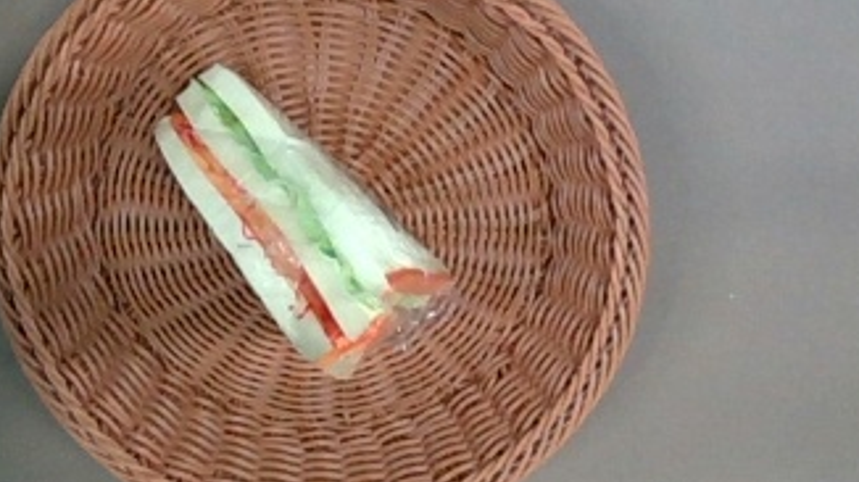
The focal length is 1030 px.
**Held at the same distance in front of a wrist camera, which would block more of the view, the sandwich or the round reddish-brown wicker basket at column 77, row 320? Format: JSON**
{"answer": "the round reddish-brown wicker basket"}

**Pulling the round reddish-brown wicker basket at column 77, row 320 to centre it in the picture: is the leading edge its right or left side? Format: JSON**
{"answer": "right"}

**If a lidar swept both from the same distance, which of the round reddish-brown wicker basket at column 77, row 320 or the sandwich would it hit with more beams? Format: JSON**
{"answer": "the round reddish-brown wicker basket"}

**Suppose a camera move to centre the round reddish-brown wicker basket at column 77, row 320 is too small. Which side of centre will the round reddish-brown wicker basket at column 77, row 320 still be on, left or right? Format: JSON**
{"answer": "left"}

